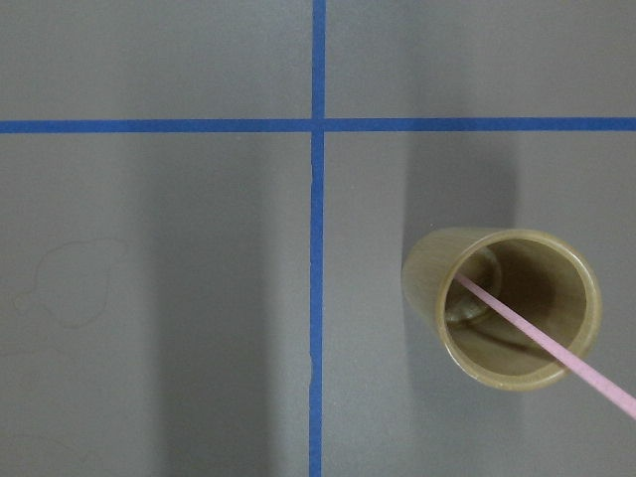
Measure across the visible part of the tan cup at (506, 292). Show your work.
True span ≈ 7.9 cm
Edge pixels: (448, 351), (560, 239)
Span in the image = √((560 - 448)² + (351 - 239)²) = 158 px
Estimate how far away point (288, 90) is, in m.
0.36
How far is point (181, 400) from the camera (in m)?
0.37
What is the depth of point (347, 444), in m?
0.37
